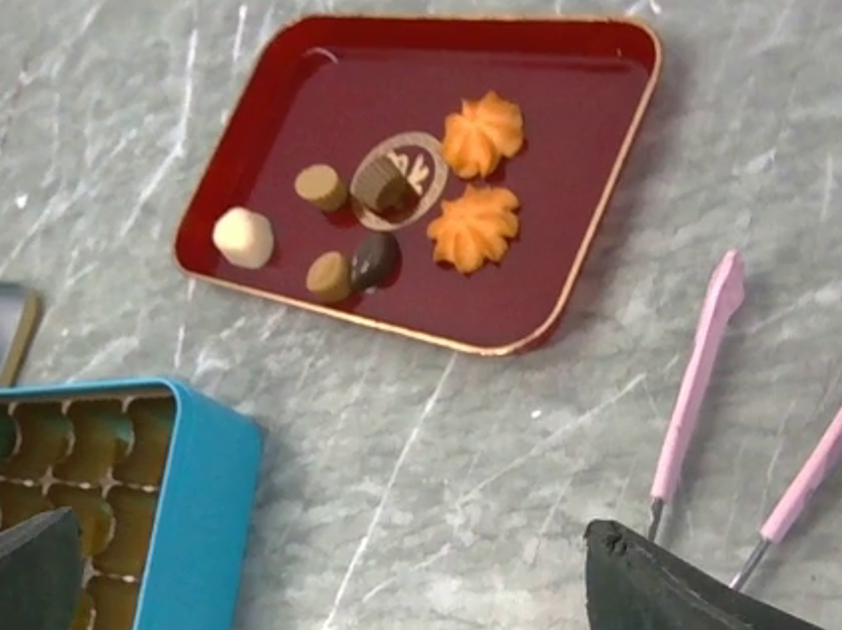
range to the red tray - 48 centimeters
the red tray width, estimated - 16 centimeters
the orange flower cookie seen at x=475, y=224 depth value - 39 centimeters
